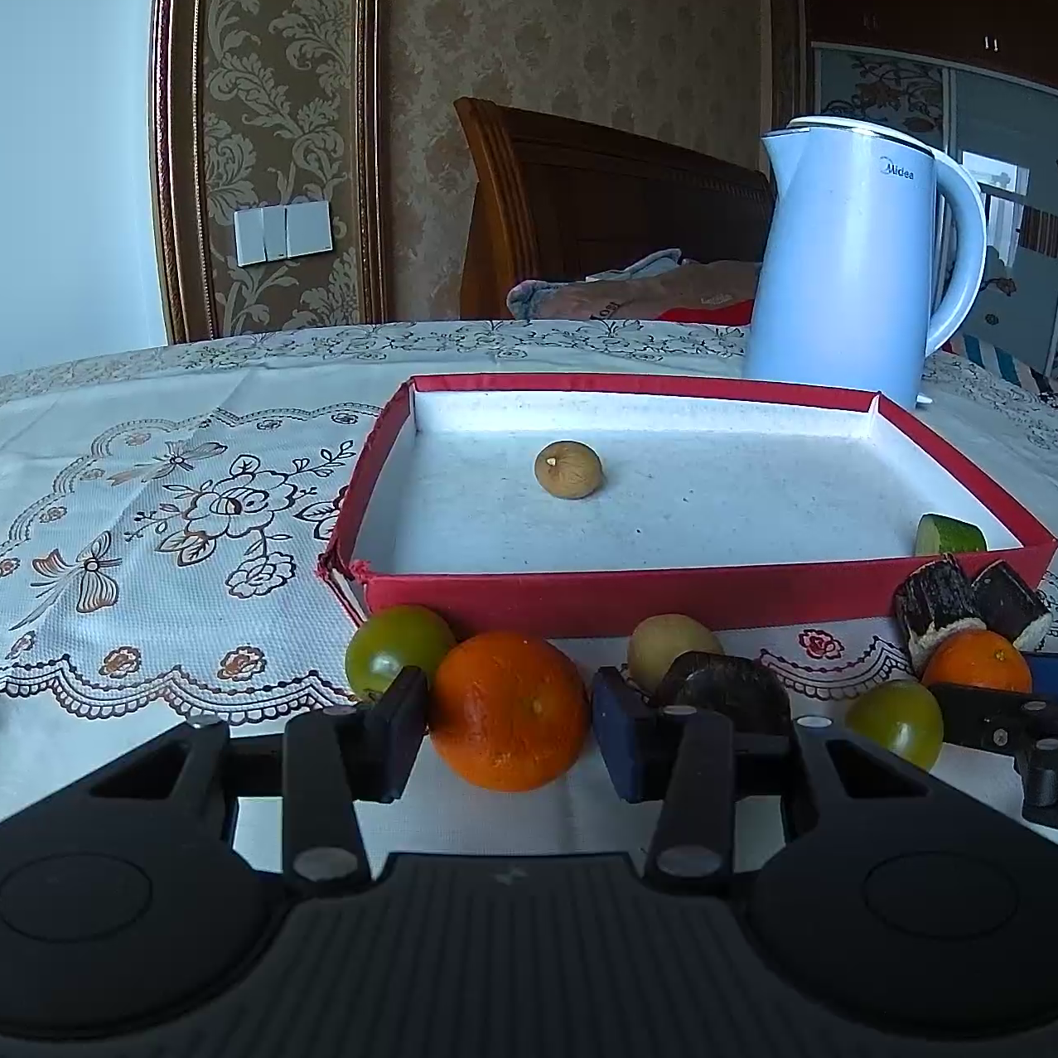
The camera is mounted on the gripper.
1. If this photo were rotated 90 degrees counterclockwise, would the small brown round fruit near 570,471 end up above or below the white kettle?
below
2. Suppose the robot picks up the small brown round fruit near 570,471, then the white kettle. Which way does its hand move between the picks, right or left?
right
